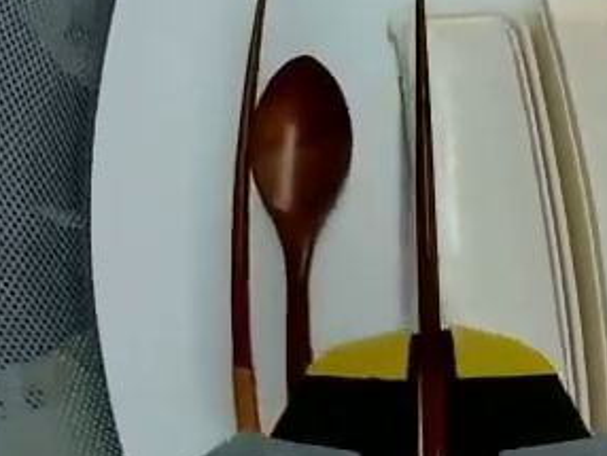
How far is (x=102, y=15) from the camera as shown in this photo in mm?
224

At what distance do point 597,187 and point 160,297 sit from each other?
184 mm

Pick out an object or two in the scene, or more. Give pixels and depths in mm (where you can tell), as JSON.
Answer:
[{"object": "spoon", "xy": [298, 164], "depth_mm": 165}, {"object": "dark chopstick", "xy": [421, 185]}]

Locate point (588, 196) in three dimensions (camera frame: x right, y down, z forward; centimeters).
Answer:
(10.4, -0.8, 14.2)

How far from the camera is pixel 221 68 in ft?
0.624

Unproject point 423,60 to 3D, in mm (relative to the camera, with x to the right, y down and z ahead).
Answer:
(47, -67, 165)

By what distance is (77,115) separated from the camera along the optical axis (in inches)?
8.69

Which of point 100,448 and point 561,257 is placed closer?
point 561,257

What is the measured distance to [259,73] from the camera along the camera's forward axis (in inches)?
7.36

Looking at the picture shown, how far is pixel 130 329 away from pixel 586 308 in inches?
7.44

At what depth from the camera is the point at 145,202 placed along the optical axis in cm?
19.0

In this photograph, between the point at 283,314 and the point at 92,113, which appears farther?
the point at 92,113

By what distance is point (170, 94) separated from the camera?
0.193 m

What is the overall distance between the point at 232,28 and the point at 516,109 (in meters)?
0.133

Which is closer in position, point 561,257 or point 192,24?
point 561,257

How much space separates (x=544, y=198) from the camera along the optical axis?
160mm

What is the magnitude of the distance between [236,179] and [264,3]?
83 millimetres

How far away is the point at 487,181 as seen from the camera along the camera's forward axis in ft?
0.542
